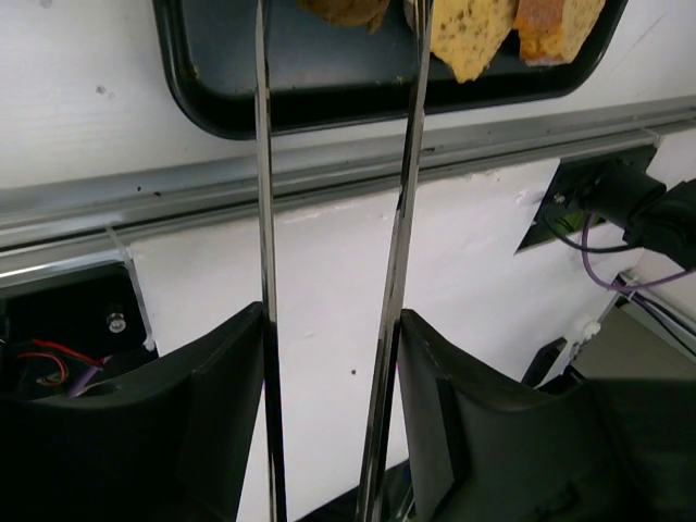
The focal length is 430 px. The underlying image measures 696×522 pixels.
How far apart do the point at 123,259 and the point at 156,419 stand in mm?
227

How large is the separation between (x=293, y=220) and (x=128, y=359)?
155 mm

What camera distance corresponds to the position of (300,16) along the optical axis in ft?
0.758

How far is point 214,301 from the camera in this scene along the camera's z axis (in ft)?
1.053

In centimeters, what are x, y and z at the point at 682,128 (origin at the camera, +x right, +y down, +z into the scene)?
(43.7, -17.8, 55.2)

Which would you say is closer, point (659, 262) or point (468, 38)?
point (468, 38)

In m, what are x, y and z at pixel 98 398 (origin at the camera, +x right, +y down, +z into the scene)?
(-0.039, 0.021, 0.066)

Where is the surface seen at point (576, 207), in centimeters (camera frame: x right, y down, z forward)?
(27.7, -7.0, 51.3)

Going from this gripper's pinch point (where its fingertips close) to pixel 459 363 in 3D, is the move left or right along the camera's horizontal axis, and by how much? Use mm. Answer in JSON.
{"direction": "right", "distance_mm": 30}

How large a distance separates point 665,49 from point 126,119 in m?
0.506

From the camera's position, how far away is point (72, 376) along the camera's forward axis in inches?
10.94

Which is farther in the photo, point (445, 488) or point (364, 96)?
point (364, 96)

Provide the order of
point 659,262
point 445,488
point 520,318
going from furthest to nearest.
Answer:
1. point 659,262
2. point 520,318
3. point 445,488

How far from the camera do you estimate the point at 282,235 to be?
0.315 meters

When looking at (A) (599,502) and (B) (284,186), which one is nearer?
(A) (599,502)

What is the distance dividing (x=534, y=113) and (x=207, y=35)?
298mm

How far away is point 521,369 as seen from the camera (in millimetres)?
830

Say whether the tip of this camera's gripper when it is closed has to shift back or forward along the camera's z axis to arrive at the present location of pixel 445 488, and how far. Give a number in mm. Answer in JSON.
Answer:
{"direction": "back", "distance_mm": 80}

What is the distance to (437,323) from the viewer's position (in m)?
0.528

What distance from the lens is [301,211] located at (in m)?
0.312

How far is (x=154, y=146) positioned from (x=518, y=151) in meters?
0.328

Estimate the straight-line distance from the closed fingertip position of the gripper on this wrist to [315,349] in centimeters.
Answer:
29.0

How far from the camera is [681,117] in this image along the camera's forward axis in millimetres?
554

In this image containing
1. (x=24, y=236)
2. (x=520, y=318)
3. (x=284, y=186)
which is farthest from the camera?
(x=520, y=318)

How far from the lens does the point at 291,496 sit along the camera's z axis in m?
0.636

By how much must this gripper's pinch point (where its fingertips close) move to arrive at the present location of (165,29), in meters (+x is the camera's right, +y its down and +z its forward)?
(-0.075, -0.121, 0.038)

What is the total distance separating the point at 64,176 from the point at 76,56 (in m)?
0.061
